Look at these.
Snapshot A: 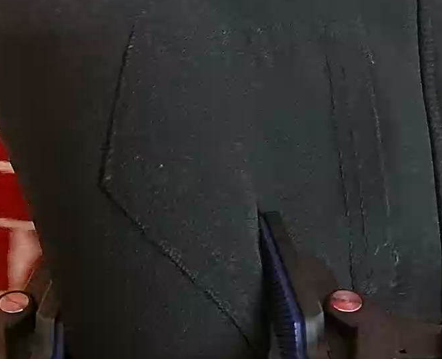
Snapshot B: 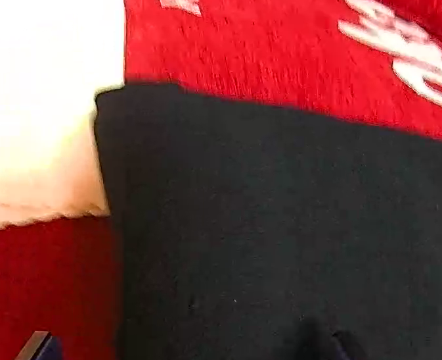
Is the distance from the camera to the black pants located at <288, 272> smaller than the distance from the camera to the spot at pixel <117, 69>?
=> Yes
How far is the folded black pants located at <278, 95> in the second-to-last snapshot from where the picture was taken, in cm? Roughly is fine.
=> 13
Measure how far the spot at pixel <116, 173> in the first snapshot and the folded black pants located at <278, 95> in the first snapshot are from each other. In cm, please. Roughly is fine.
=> 6
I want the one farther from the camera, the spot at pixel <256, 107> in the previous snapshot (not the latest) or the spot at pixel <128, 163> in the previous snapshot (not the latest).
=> spot at pixel <256, 107> in the previous snapshot (not the latest)
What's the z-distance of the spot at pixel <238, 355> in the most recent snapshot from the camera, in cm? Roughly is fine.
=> 12
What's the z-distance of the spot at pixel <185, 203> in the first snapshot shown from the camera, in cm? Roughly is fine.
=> 10
